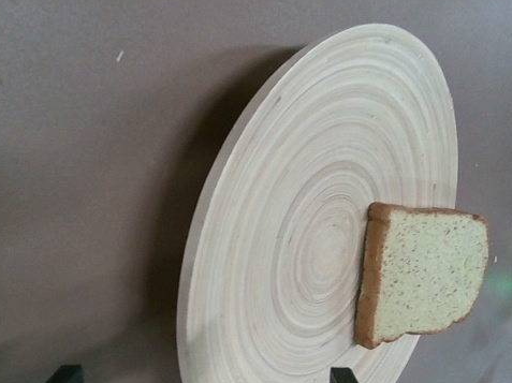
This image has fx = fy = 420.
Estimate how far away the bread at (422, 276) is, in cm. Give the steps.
Actual size ~ 10.7 cm
Edge pixels: (415, 334), (431, 208)
Size in pixels = sqrt((431 - 415)**2 + (334 - 208)**2) = 127 px
Distance from the camera = focal length * actual size / size in pixels = 420 * 10.7 / 127 = 35.4 cm
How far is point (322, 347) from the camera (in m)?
0.32
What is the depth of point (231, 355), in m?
0.23
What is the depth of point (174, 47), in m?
0.19
